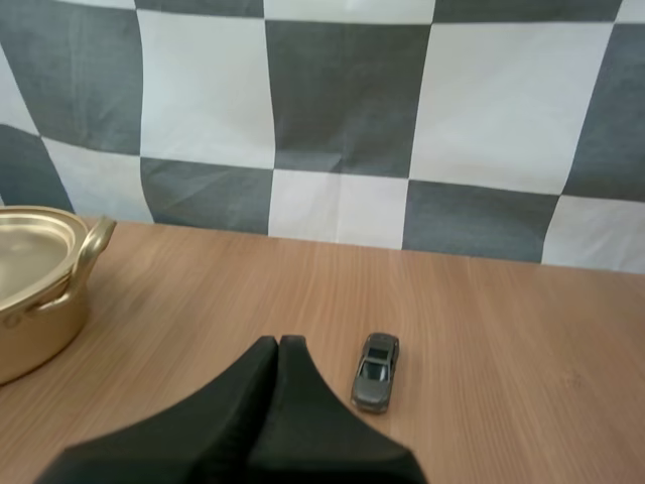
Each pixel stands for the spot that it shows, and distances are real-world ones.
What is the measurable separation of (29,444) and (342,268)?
0.280 metres

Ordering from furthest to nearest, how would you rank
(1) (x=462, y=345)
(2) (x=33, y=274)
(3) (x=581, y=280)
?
1. (3) (x=581, y=280)
2. (1) (x=462, y=345)
3. (2) (x=33, y=274)

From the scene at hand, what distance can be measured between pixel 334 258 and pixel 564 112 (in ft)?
0.877

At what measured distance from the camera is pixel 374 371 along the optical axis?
0.269 m

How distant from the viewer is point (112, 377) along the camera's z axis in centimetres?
27.8

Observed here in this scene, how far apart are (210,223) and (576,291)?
0.407 metres

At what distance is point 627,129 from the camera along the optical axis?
361 millimetres

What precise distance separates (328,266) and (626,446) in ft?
0.894

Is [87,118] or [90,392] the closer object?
[90,392]

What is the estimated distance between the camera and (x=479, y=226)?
17.15 inches

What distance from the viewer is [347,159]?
1.438 ft

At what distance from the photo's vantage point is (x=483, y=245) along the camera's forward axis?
1.442 feet

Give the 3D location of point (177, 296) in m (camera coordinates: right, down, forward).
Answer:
(-0.135, 0.047, 0.359)

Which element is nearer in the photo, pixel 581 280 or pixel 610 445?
pixel 610 445

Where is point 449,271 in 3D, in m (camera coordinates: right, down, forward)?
(0.133, 0.027, 0.415)

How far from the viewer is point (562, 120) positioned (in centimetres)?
37.3

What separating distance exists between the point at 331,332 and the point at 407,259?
5.75 inches

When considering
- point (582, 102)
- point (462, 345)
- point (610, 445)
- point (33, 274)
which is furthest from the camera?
point (582, 102)

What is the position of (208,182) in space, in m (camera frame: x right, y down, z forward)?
(-0.138, -0.076, 0.461)

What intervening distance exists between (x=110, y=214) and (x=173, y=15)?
26.4cm

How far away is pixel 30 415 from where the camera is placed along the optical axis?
24.9 cm

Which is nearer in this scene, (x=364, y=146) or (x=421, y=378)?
(x=421, y=378)

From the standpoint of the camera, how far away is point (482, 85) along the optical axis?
0.375 metres
